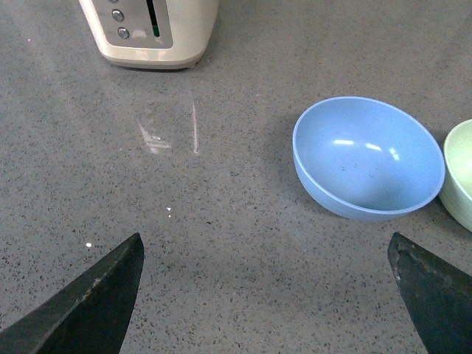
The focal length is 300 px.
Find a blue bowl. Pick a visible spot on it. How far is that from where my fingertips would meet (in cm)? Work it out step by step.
Where the fingertips would meet: at (261, 243), depth ~ 10.2 cm
Blue bowl: at (369, 155), depth ~ 31.1 cm
Ahead = object depth - fingertip depth = 31.1 - 10.2 = 20.9 cm
Right of the fingertips ~ 13.3 cm
Down from the fingertips ~ -4.8 cm
Total distance = sqrt(ahead**2 + right**2 + down**2) = sqrt(20.9**2 + 13.3**2 + (-4.8)**2) = 25.2 cm
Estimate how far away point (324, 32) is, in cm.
48.2
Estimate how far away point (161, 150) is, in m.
0.332
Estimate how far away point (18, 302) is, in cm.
23.9
